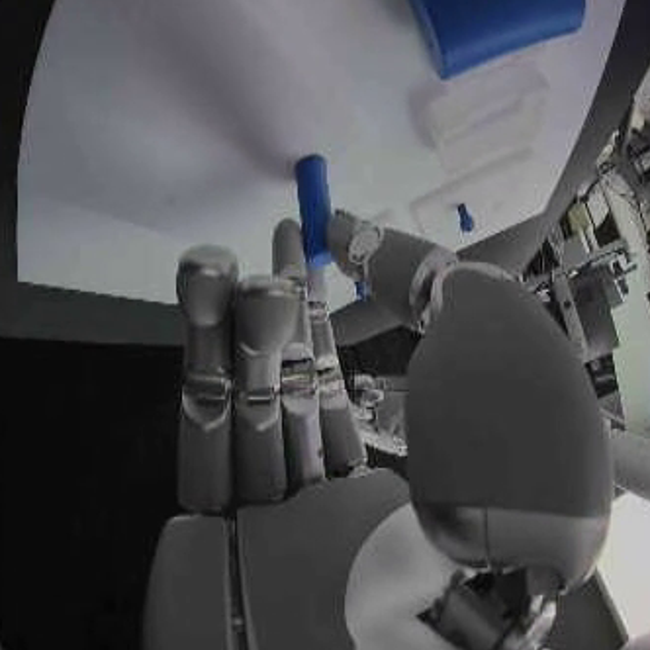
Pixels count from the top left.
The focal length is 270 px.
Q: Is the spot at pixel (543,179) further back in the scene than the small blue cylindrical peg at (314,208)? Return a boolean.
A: True
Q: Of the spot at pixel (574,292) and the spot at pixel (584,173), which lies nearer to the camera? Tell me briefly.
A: Pretty sure it's the spot at pixel (584,173).
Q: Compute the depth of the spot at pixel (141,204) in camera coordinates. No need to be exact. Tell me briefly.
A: About 120 mm from the camera.
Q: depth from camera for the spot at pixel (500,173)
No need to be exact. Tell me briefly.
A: Close to 168 mm.
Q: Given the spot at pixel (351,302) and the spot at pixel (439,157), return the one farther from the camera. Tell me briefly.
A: The spot at pixel (351,302) is the more distant one.
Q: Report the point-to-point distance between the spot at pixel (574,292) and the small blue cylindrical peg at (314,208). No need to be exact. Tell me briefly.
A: Looks like 1430 mm.
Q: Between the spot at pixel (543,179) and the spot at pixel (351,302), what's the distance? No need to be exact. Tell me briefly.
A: Around 300 mm.
